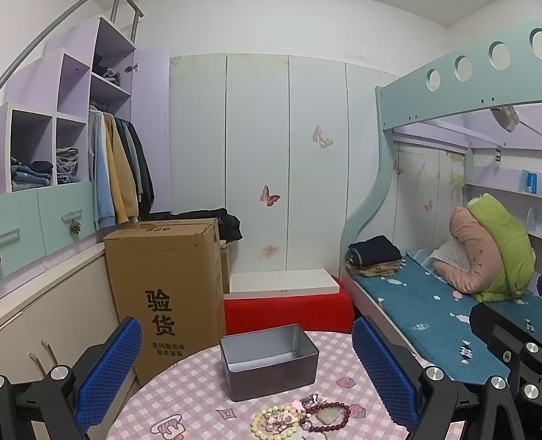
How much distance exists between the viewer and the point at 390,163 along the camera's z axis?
1.682 m

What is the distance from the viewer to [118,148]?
1092mm

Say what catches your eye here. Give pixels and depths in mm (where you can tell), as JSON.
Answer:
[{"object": "white board", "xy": [283, 283], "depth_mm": 1559}, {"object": "cream bead bracelet", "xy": [275, 422]}, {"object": "open grey metal box", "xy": [269, 360]}, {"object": "tall cardboard box", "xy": [168, 284], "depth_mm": 947}, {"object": "dark red bead bracelet", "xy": [329, 416]}]

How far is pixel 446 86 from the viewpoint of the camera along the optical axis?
2.971 ft

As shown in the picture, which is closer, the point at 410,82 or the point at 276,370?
the point at 276,370

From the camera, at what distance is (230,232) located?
4.803 feet

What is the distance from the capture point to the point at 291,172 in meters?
1.667

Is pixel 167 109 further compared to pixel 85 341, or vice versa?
pixel 167 109

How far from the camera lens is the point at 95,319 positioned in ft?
2.597

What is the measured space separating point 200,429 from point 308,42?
202.9cm

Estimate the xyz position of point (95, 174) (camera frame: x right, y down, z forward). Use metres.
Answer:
(-0.781, -0.228, 0.976)

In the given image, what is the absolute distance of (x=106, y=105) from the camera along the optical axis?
1.344 metres

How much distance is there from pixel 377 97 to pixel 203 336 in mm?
1819

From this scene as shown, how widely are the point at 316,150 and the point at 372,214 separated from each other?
57.8 cm

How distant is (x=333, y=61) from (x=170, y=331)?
1900 mm

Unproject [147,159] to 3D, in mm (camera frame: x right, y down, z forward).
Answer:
(-753, -389, 1464)

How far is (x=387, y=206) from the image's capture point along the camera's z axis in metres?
1.754

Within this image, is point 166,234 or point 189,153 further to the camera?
point 189,153
